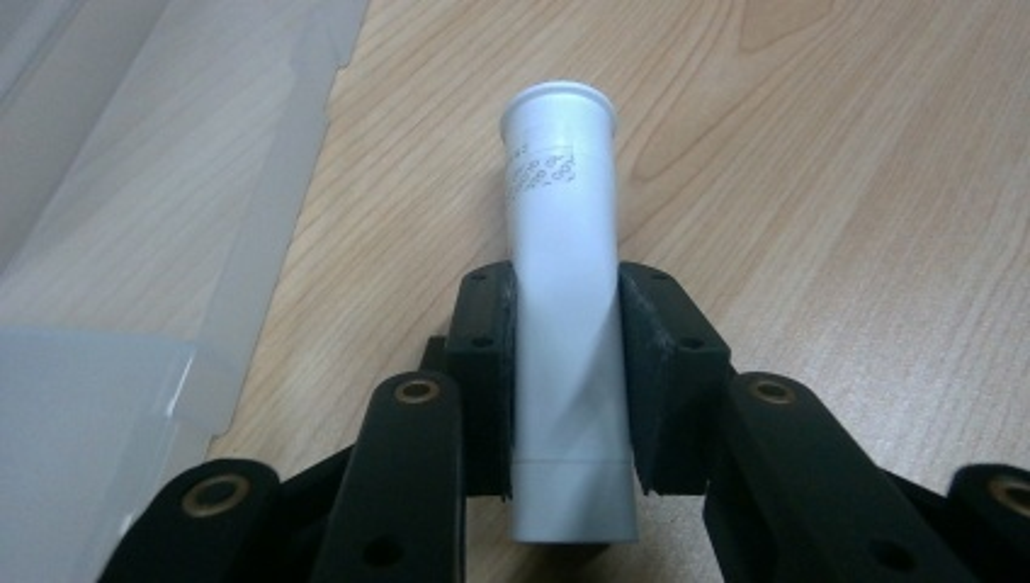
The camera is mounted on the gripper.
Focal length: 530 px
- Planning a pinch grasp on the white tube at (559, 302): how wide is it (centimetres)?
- roughly 1.7 centimetres
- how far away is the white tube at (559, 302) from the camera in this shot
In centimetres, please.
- roughly 8.7 centimetres
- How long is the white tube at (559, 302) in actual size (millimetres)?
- roughly 75 millimetres
